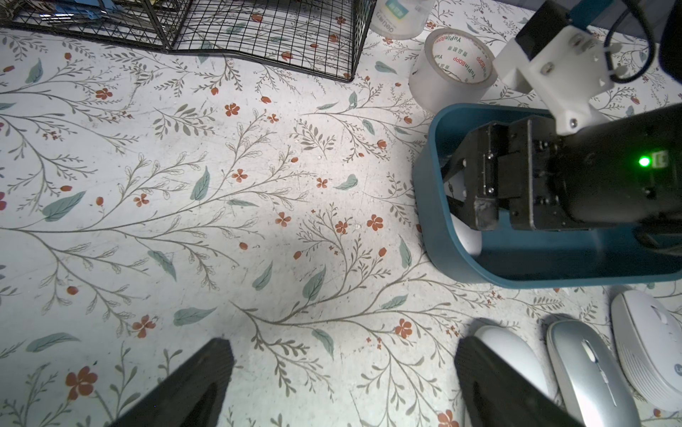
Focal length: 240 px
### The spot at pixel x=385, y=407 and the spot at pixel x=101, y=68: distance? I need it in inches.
~16.6 in.

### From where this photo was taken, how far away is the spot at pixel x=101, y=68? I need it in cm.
~25.9 cm.

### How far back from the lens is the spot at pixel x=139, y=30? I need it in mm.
~274 mm.

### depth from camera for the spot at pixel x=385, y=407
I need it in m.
~0.192 m.

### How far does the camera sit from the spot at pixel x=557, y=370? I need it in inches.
~8.4 in.

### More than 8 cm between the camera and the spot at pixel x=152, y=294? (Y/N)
Y.

